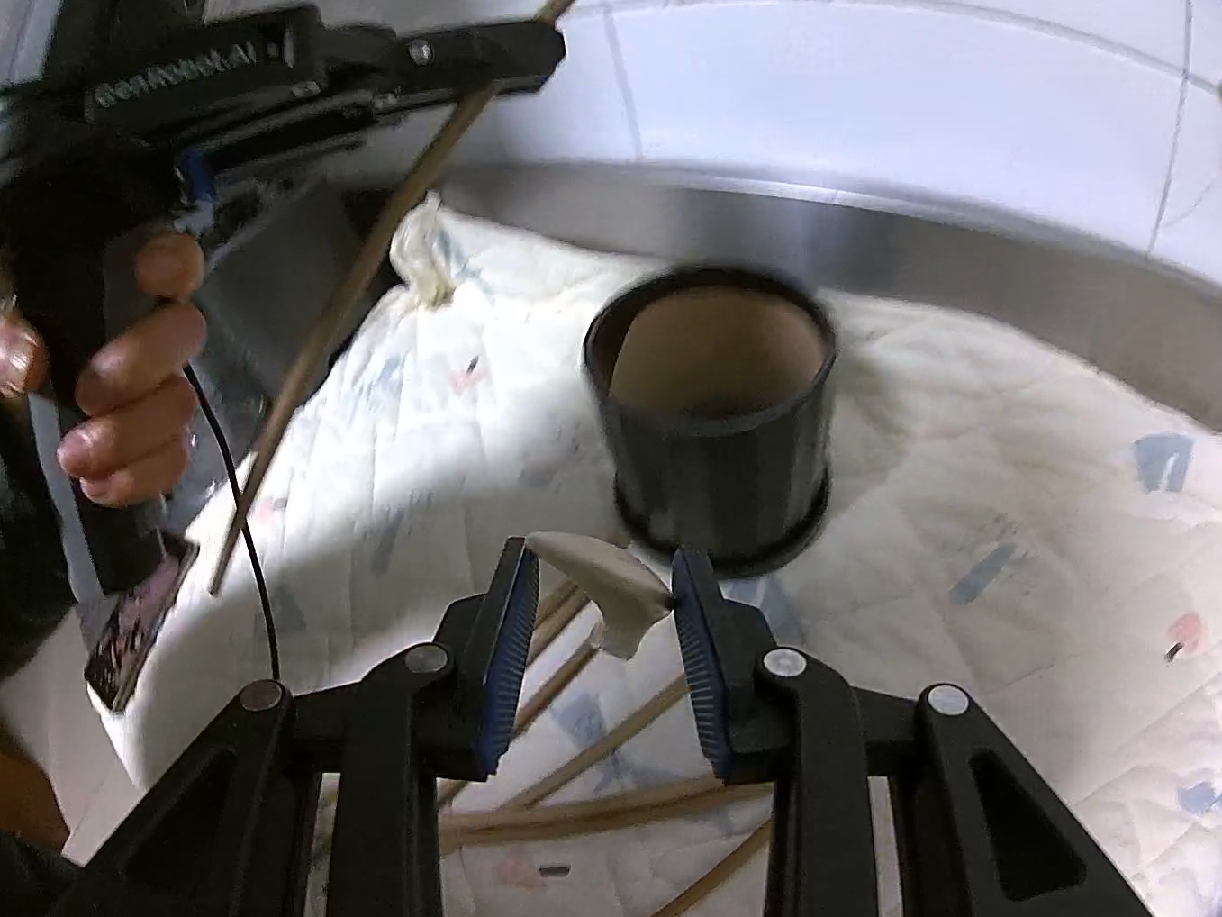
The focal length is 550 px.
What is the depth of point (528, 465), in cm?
33.7
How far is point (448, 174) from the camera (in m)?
0.427
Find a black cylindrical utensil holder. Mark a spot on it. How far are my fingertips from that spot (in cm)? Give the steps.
Where the fingertips would meet: at (604, 553), depth: about 12.9 cm
Black cylindrical utensil holder: at (710, 368), depth: about 26.3 cm
Forward = object depth - fingertip depth = 26.3 - 12.9 = 13.4 cm
Right of the fingertips: about 5.3 cm
Down from the fingertips: about -5.3 cm
Total distance = sqrt(forward^2 + right^2 + down^2) = sqrt(13.4^2 + 5.3^2 + (-5.3)^2) = 15.4 cm
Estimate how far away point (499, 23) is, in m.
0.114
